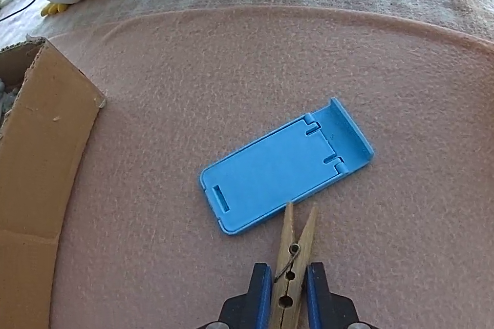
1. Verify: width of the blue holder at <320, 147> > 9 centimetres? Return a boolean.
False
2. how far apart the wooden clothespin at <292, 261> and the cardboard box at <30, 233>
About 14.0 centimetres.
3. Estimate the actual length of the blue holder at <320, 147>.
About 7.7 centimetres.
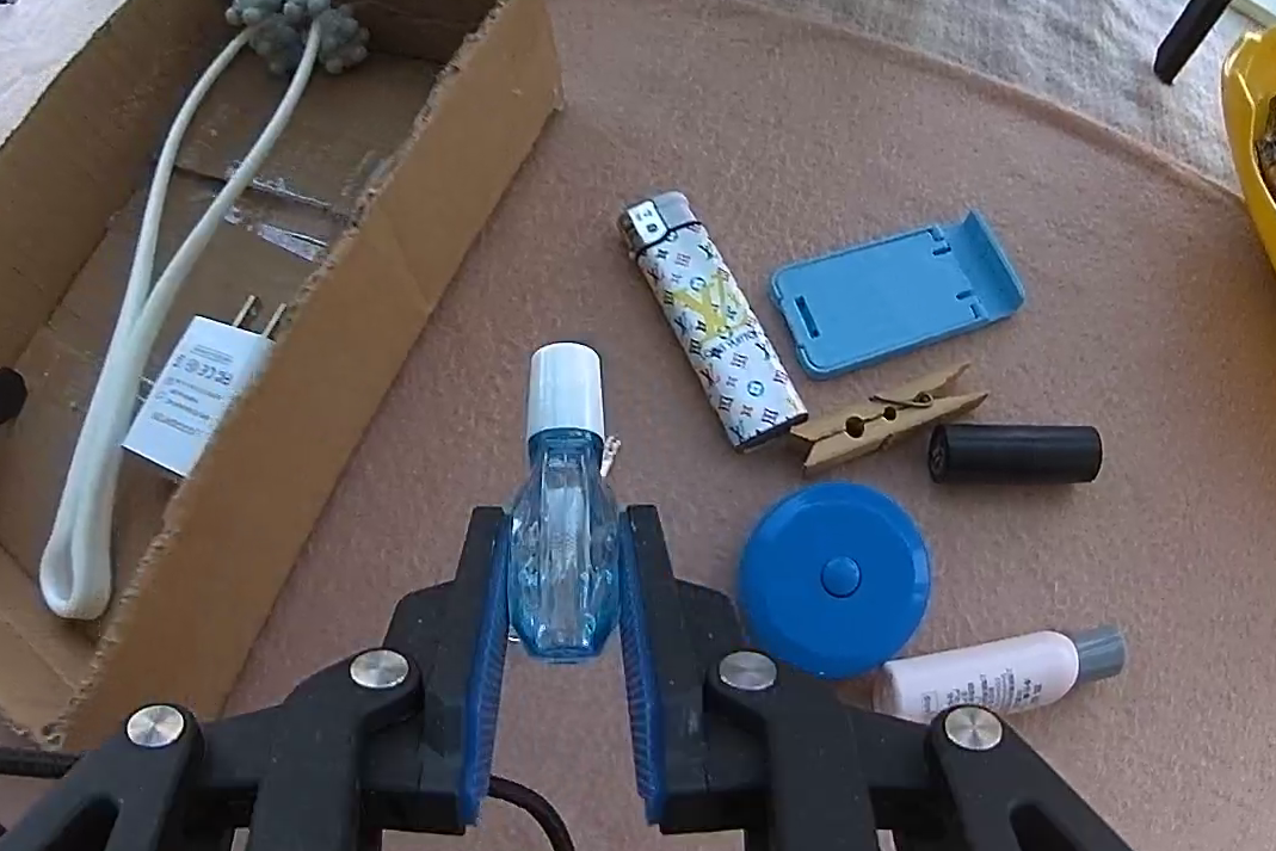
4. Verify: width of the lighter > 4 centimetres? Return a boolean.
False
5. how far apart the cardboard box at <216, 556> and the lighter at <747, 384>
About 14.0 centimetres.
